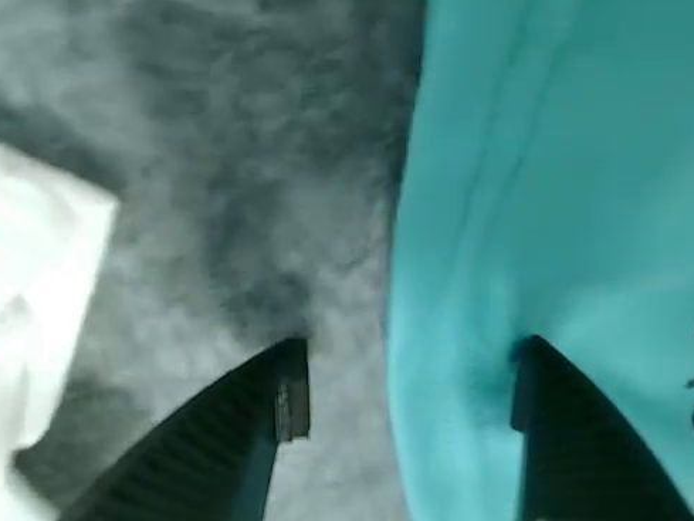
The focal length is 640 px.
Query: Point column 520, row 355 vs point column 109, row 161: how much deeper into the scene is the first? Tell me briefly.
Result: Estimated 0.025 m.
Query: Let me know whether point column 149, row 51 is farther from the camera than 0.04 m. True or false?
Result: True.
Query: Are the camera and point column 398, row 232 less than 0.05 m apart? True or false?
Result: False.
Query: From point column 610, row 118, how far is point column 320, row 132? Tell me briefly.
Result: Looks like 0.049 m.
